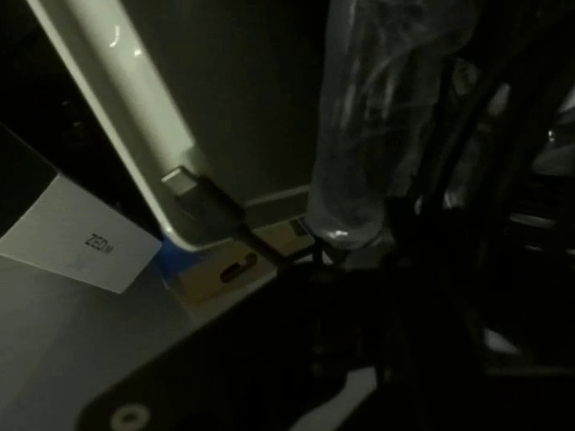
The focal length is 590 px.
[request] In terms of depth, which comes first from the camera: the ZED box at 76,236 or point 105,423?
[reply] In this photo, of the ZED box at 76,236 and point 105,423, the one closer to the camera is point 105,423.
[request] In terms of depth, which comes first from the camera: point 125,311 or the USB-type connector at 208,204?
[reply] In this photo, of point 125,311 and the USB-type connector at 208,204, the one closer to the camera is the USB-type connector at 208,204.
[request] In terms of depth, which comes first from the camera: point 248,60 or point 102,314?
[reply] In this photo, of point 248,60 and point 102,314, the one closer to the camera is point 248,60.
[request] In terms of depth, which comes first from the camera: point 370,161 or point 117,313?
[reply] In this photo, of point 370,161 and point 117,313, the one closer to the camera is point 370,161.
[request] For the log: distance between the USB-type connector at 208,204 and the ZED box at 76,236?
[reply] The actual distance between the USB-type connector at 208,204 and the ZED box at 76,236 is close to 6.6 inches.
